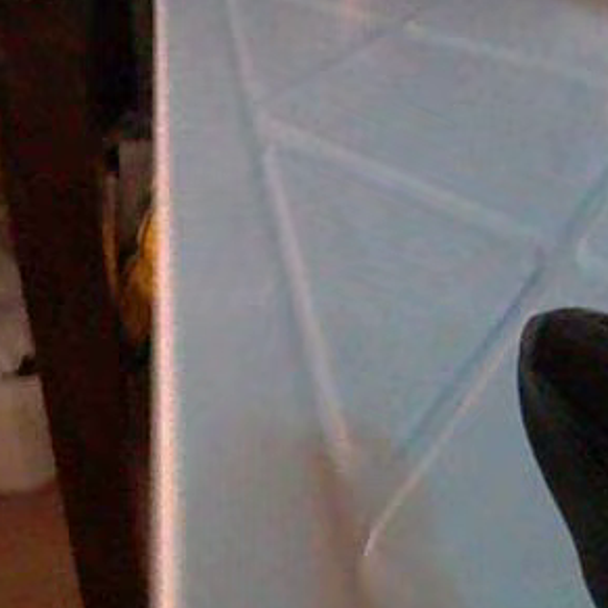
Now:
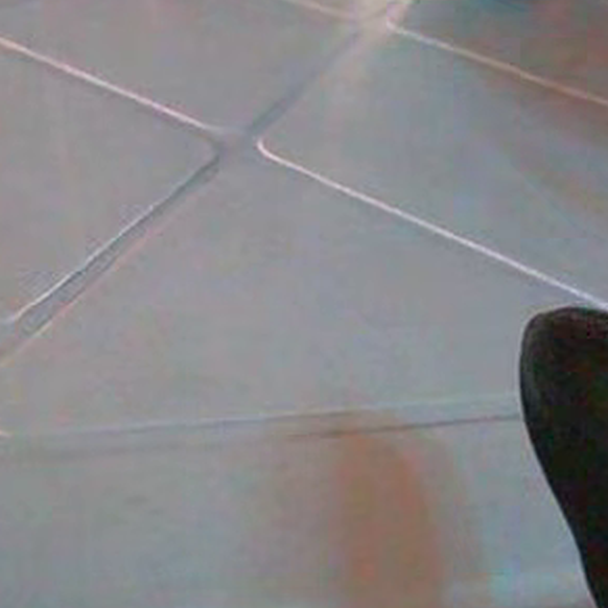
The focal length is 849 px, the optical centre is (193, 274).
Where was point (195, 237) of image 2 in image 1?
hidden
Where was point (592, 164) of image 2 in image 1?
out of view
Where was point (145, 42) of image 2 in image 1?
[428, 129]
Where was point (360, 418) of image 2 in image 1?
out of view
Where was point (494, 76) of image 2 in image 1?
out of view
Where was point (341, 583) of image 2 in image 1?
out of view
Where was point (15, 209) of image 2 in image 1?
[350, 330]
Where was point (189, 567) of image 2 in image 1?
out of view
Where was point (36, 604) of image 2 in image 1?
out of view
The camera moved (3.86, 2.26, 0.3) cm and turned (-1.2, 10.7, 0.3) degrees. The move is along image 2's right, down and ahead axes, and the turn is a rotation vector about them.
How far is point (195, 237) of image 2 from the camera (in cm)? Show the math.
In image 1: hidden, so can't triangulate
Depth ≈ 18.3 cm
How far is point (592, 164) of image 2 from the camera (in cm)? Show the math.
In image 1: out of view, so can't triangulate
Depth ≈ 22.5 cm
